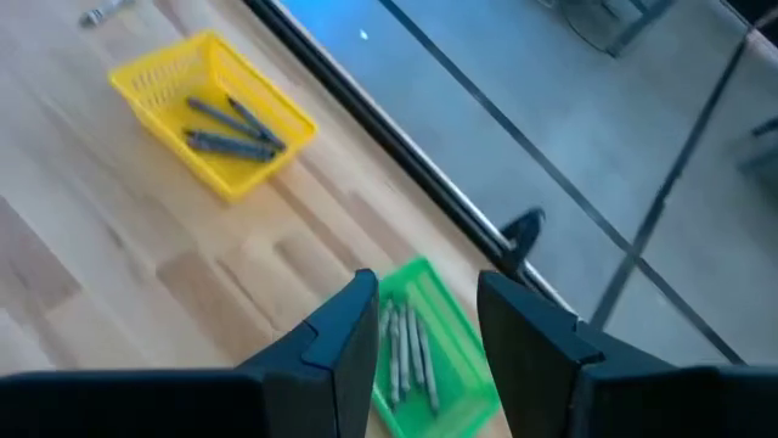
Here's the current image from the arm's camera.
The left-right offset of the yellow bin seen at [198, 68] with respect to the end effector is 21.5 cm to the left.
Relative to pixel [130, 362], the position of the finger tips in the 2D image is higher.
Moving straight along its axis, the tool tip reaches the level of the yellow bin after 33.6 cm.
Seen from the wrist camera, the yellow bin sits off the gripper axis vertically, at 5.9 cm up.
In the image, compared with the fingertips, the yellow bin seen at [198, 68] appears higher.
